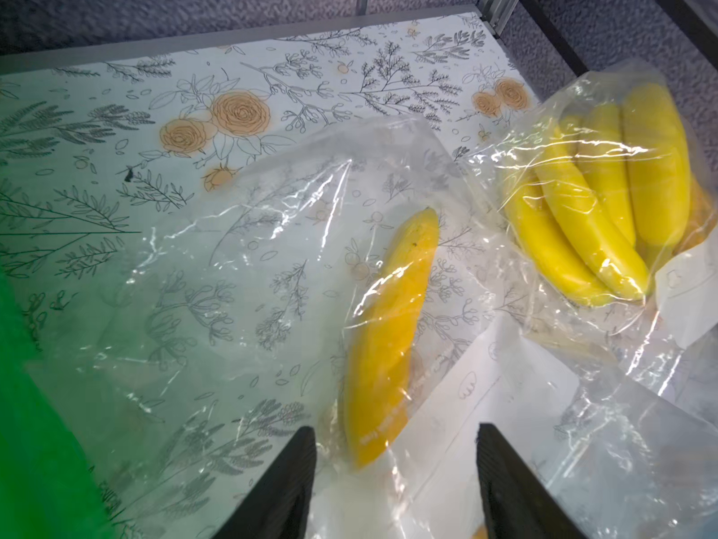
how far the spot at x=545, y=62 from the spot at x=681, y=376
(A) 14.2 inches
(B) 23.7 inches
Answer:
(A) 14.2 inches
Which one's nearer, the spot at x=335, y=411 or the spot at x=383, y=197?
(A) the spot at x=383, y=197
(B) the spot at x=335, y=411
Answer:
(B) the spot at x=335, y=411
camera to the spot at x=78, y=56 distance pls
(A) 22.1 inches
(B) 5.7 inches
(C) 9.0 inches
(D) 14.1 inches
Answer:
(C) 9.0 inches
How much further from the lens than the spot at x=597, y=202 is the spot at x=545, y=62?
(A) 14.6 inches
(B) 7.1 inches
(C) 1.6 inches
(D) 3.4 inches
Answer:
(B) 7.1 inches
Estimate the camera's range to the spot at x=681, y=376.
(A) 4.3 inches
(B) 8.8 inches
Answer:
(B) 8.8 inches
Give me the range from the camera to the spot at x=240, y=496.
(A) 12.5 inches
(B) 6.2 inches
Answer:
(B) 6.2 inches
